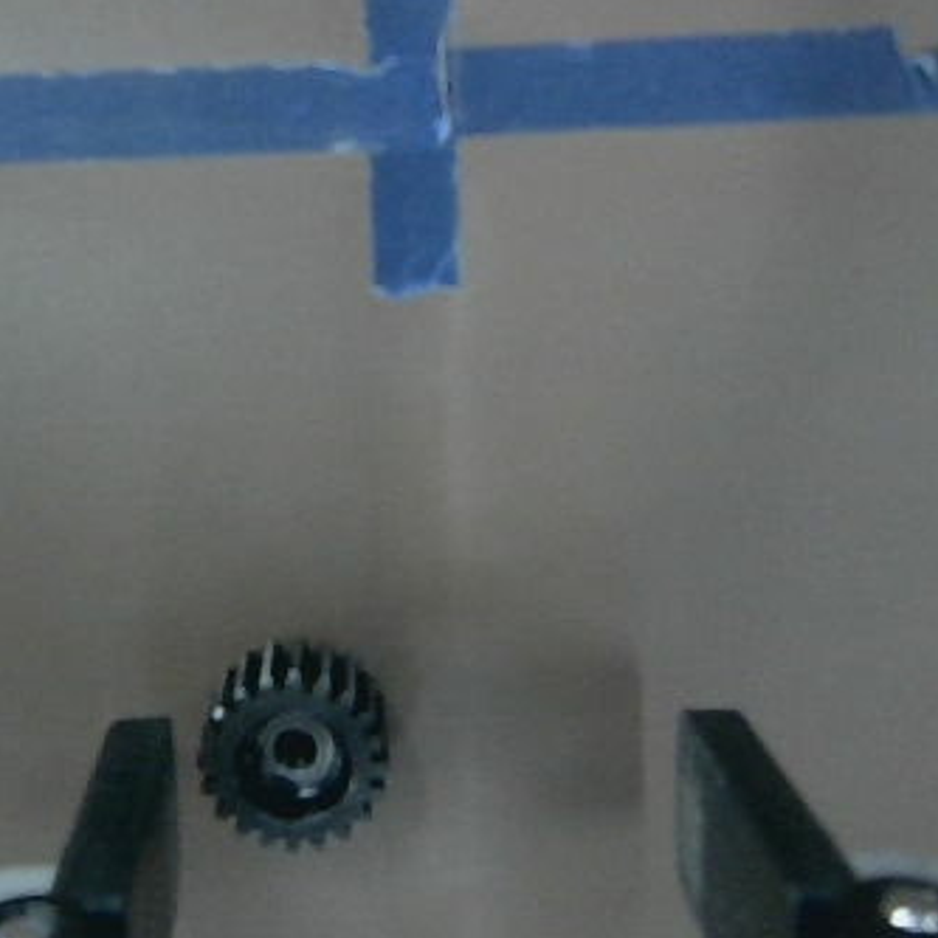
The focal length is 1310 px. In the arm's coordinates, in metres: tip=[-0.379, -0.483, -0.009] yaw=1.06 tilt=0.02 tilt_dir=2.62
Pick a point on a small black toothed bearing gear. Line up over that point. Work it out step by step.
Small black toothed bearing gear: at (291, 750)
Where the gripper would land: (421, 780)
Error right in the image ≈ -0.016 m
Error up in the image ≈ 0.007 m
Image right, in the arm's axes = (cos(yaw), sin(yaw)) = (cos(1.06), sin(1.06)) = (0.489, 0.872)
Image up, in the arm's axes = (-sin(yaw), cos(yaw)) = (-0.872, 0.489)
Move = error right × image right + error up × image up = -0.016 × (0.489, 0.872) + 0.007 × (-0.872, 0.489) = (-0.014, -0.011) m
Target = tip + move = (-0.379, -0.483) + (-0.014, -0.011) = (-0.393, -0.494) m
Distance to move = √((-0.014)² + (-0.011)²) = 0.018 m
Lined up already (within 0.02 m)? 0.018 < 0.02, so yes
